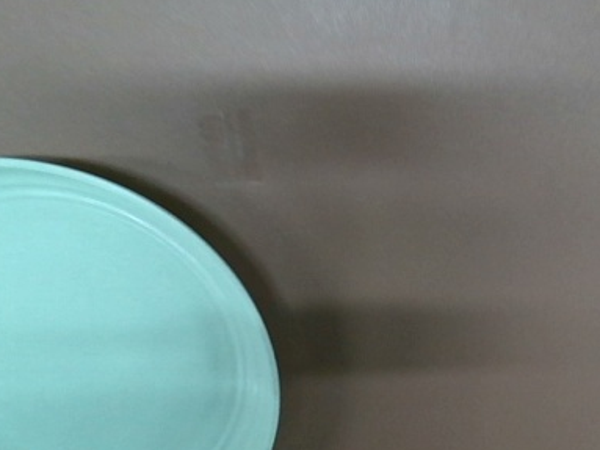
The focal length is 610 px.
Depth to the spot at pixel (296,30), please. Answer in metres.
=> ~0.243 m
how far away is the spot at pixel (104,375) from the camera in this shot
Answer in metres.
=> ~0.287 m
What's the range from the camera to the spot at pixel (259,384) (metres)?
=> ~0.267 m
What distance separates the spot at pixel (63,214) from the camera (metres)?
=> ~0.265 m
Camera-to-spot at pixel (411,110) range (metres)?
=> ~0.246 m
